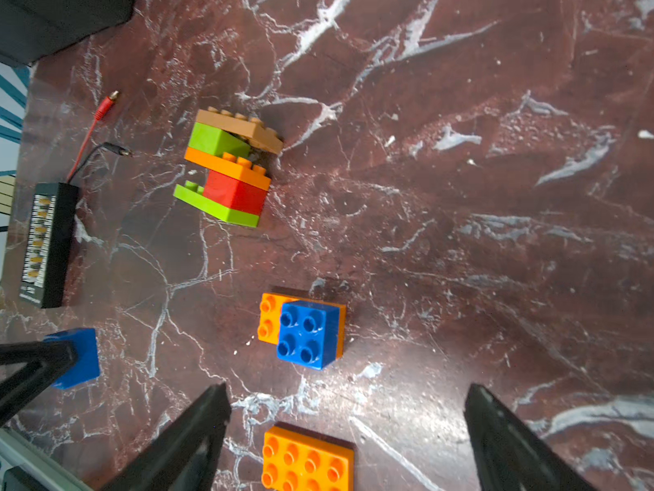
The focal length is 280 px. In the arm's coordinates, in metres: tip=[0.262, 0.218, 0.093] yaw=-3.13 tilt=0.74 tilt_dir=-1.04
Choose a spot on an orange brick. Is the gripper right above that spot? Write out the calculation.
Orange brick: at (308, 464)
Where the gripper would land: (401, 352)
Offset right in the image ≈ -0.060 m
Offset up in the image ≈ -0.068 m
Image right, in the arm's axes = (cos(yaw), sin(yaw)) = (cos(-3.13), sin(-3.13)) = (-1.000, -0.012)
Image up, in the arm's axes = (-sin(yaw), cos(yaw)) = (0.012, -1.000)
Move = offset right * image right + offset up * image up = -0.060 * (-1.000, -0.012) + (-0.068) * (0.012, -1.000) = (0.059, 0.069) m
Goal = tip + move = (0.262, 0.218) + (0.059, 0.069) = (0.321, 0.287) m
Distance to move = sqrt(0.059^2 + 0.069^2) = 0.091 m
Lined up (within 0.02 m)? 0.091 >= 0.02, so no
